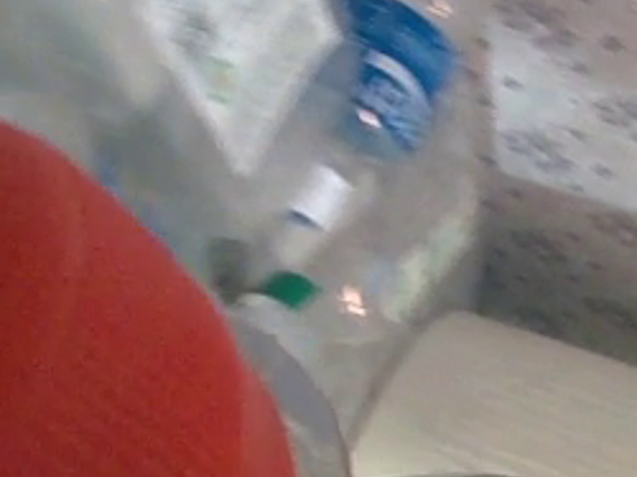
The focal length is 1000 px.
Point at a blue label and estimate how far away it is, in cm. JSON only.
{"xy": [406, 54], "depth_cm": 38.4}
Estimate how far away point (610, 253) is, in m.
0.73
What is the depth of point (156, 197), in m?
0.30
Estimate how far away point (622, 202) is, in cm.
67.8
